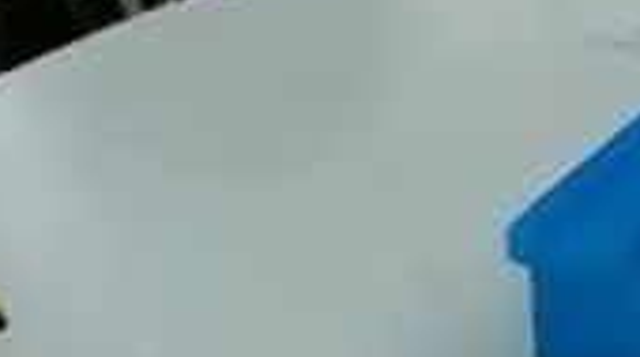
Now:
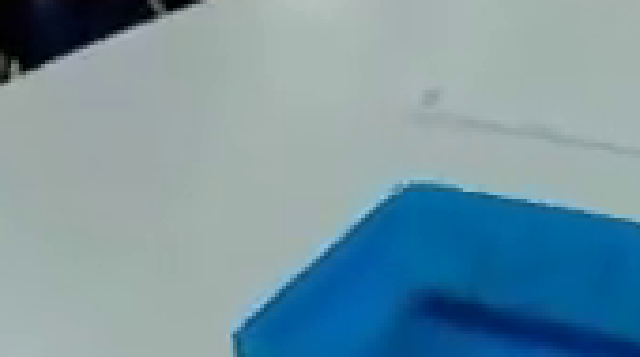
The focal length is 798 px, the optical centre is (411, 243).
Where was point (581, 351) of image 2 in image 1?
out of view
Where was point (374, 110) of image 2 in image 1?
[584, 38]
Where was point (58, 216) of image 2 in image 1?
[253, 122]
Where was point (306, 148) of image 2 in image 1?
[518, 69]
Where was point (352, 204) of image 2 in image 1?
[575, 125]
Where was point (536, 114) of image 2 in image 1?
out of view
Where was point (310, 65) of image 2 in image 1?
out of view
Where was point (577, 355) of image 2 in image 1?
out of view
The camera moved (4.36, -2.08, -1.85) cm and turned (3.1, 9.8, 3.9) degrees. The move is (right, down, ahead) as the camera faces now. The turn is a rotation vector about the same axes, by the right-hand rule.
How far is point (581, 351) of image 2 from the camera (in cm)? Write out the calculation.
In image 1: out of view, so can't triangulate
Depth: about 30.2 cm
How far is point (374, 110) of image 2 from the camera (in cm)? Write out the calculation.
In image 1: (584, 38)
Lens distortion: too large to triangulate
Depth: about 55.1 cm
